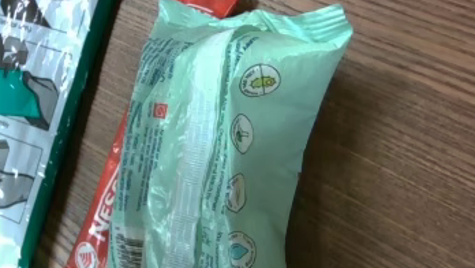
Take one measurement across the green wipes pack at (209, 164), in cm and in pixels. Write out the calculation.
True size ≈ 6.3 cm
Edges: (121, 150), (298, 179)
Size in pixels = √((298 − 121)² + (179 − 150)²) = 179 px
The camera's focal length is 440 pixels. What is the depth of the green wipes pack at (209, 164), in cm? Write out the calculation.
Distance from the camera = focal length × true size / size in pixels = 440 × 6.3 / 179 = 15.5 cm
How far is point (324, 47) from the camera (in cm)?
13.2
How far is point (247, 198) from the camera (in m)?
0.14
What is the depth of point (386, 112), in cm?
15.8
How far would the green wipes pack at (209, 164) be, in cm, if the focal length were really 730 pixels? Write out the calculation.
Distance from the camera = focal length × true size / size in pixels = 730 × 6.3 / 179 = 25.7 cm
